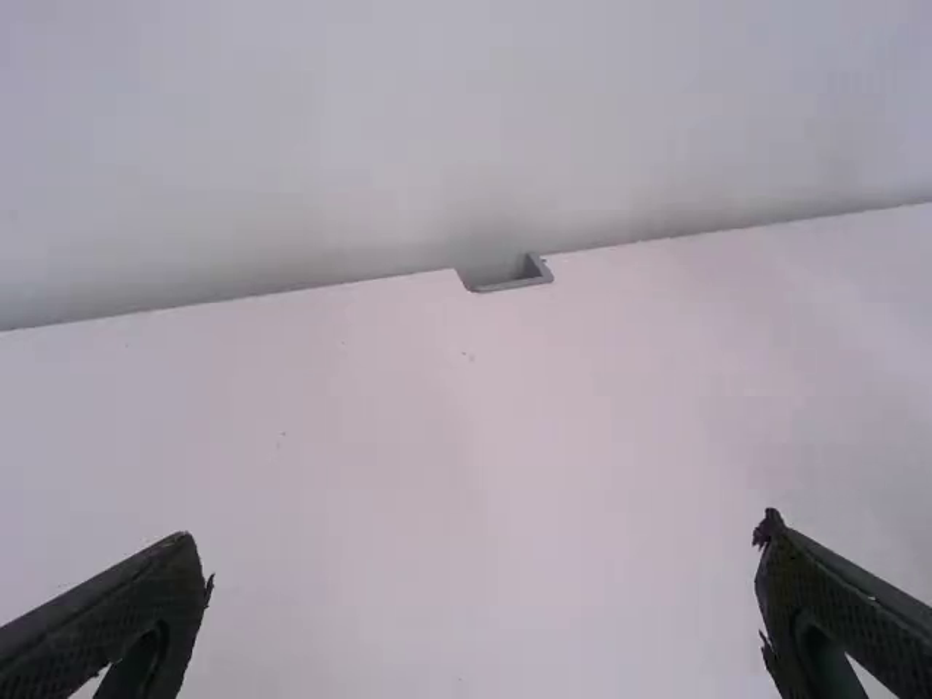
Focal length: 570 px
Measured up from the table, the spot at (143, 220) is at 4.4 cm.
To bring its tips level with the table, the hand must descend 15.0 cm.
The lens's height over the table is 24.1 cm.
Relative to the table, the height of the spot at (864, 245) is 0.0 cm.
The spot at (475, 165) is 6.3 cm above the table.
